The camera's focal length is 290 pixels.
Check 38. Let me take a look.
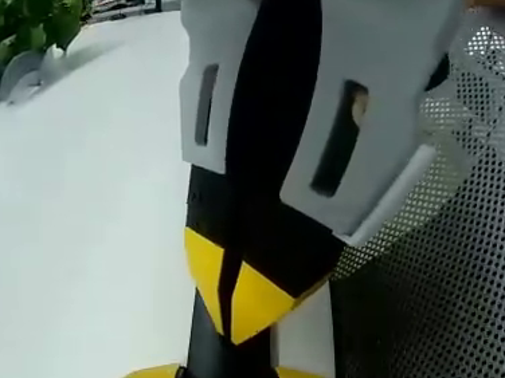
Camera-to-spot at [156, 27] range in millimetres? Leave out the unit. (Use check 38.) 802
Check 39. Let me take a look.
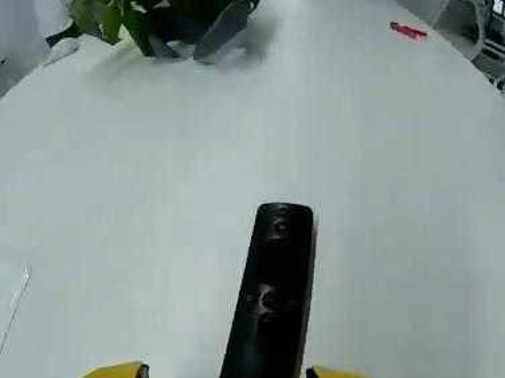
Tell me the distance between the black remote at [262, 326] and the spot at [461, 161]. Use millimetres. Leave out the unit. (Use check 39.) 254
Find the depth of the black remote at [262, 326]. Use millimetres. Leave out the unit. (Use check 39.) 135
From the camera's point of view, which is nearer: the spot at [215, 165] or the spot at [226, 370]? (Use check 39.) spot at [226, 370]
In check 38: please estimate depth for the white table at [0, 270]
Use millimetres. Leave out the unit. 136
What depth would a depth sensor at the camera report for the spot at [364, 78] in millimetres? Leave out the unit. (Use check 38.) 52
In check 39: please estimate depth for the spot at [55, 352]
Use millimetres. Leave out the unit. 135
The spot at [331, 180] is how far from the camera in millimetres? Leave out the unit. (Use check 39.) 221
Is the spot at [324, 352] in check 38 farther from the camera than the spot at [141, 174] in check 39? nope
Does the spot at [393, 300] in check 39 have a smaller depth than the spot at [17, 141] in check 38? yep
